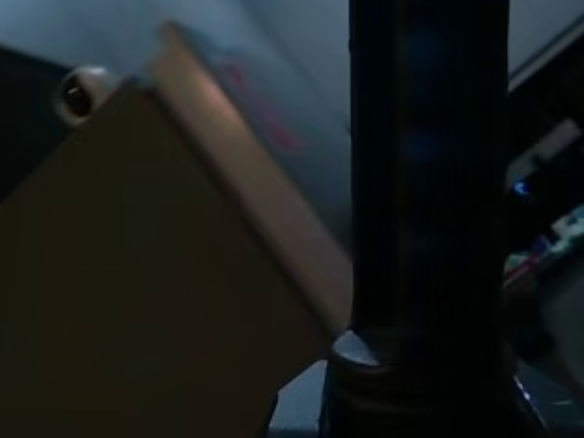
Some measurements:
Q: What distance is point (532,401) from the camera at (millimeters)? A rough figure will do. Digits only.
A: 78
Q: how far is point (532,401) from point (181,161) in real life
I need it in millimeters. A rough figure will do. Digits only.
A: 638
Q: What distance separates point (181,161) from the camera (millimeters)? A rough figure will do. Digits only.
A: 699
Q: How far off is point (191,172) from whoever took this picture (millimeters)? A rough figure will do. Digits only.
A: 696
